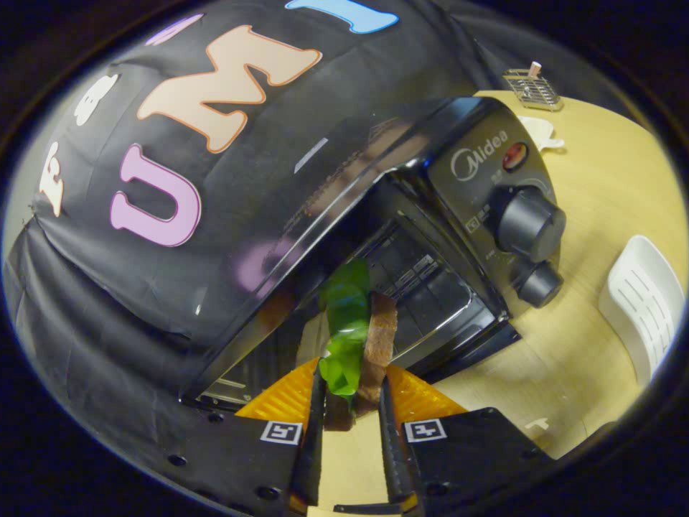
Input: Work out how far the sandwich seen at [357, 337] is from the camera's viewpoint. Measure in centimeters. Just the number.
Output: 11.1
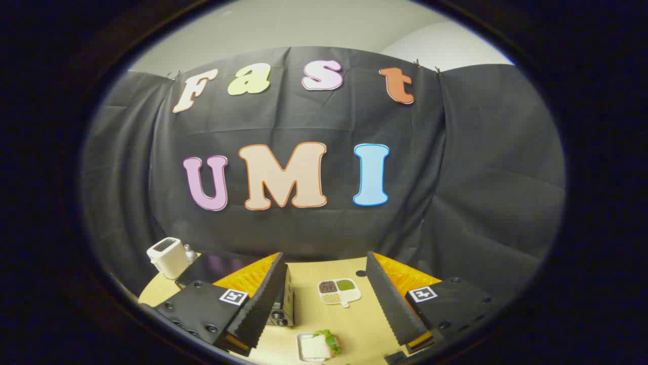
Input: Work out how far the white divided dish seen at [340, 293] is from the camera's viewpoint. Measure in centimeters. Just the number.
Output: 52.3
